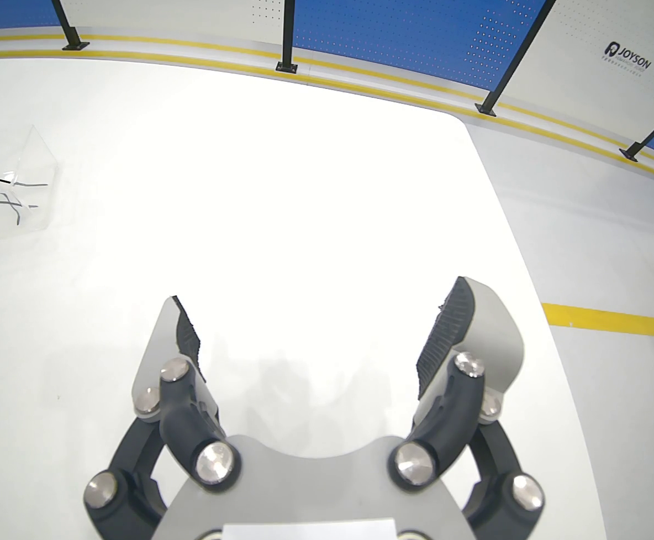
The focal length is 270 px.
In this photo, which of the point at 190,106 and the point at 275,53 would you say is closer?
the point at 190,106

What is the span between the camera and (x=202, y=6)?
1.513 metres

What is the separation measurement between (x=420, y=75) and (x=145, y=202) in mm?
2326

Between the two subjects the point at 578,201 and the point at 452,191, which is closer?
the point at 452,191

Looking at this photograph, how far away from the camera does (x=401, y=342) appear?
0.209 metres

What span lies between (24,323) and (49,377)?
0.157 feet

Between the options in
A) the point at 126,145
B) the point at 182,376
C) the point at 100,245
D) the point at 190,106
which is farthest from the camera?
the point at 190,106

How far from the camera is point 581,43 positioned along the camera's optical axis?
1581 mm

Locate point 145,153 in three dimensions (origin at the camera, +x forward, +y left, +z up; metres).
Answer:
(0.280, 0.194, 0.122)

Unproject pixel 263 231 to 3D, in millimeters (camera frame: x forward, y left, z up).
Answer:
(248, 60, 33)

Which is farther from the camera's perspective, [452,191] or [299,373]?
[452,191]

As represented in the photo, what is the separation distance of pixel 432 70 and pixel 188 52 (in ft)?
5.418

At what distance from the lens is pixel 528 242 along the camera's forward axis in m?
1.347

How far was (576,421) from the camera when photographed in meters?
0.195

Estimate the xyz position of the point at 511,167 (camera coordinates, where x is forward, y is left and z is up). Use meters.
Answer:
(1.708, -1.194, 0.657)

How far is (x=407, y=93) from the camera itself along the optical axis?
1.922 meters

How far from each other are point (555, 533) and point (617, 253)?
2017mm

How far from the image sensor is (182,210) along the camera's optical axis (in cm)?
24.7

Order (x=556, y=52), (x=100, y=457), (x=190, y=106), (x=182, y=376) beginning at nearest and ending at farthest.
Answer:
(x=182, y=376) → (x=100, y=457) → (x=190, y=106) → (x=556, y=52)

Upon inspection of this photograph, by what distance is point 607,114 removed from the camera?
6.423ft

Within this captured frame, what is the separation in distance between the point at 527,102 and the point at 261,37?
2010mm

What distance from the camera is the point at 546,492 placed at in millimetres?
166

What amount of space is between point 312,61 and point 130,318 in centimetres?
224.9
